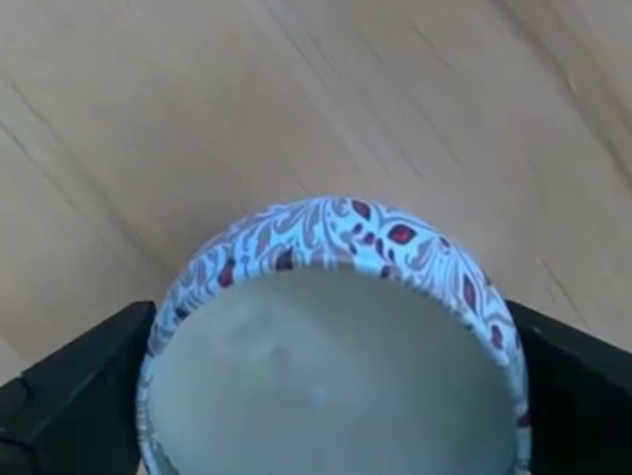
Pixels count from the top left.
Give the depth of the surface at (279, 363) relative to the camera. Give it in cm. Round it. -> 9
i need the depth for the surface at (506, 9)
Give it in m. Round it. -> 0.09
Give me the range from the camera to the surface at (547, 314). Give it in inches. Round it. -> 4
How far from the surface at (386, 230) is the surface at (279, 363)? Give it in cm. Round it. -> 3
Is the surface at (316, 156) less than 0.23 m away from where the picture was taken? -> Yep.
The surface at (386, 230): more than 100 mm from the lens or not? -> Nope.
